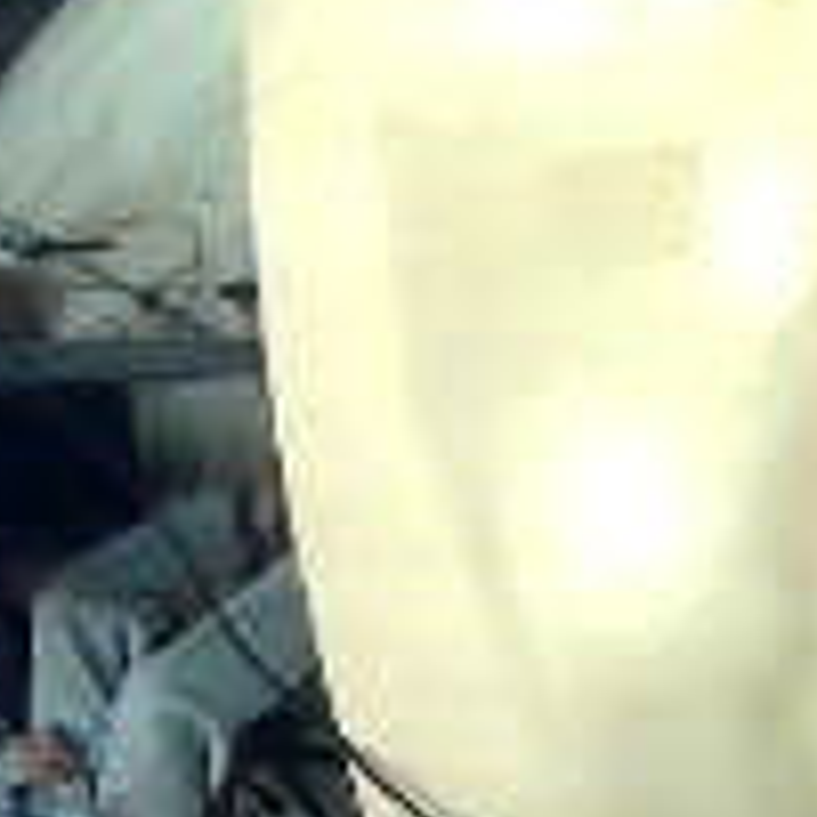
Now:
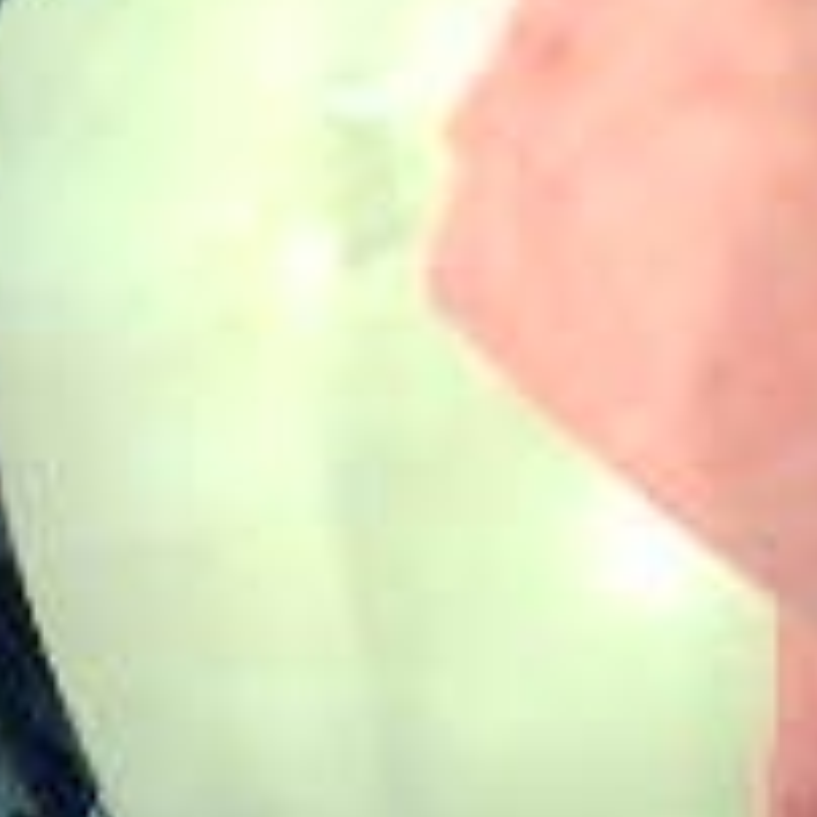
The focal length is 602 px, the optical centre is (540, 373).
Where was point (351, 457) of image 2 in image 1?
out of view
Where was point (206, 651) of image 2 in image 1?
[666, 242]
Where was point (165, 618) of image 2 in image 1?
[603, 224]
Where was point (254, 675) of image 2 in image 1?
[738, 249]
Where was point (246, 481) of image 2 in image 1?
[783, 81]
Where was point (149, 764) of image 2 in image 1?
[454, 433]
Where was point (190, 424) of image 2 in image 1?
[713, 43]
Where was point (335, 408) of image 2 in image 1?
out of view
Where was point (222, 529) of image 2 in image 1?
[738, 121]
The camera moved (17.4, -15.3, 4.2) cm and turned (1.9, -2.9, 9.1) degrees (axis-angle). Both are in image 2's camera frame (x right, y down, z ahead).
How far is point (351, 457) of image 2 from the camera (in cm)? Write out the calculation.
Same point in image 1: out of view, so can't triangulate
Depth by eye ≈ 14.8 cm
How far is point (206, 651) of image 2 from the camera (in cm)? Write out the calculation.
Same point in image 1: (666, 242)
Lens distortion: too large to triangulate
Depth by eye ≈ 19.0 cm
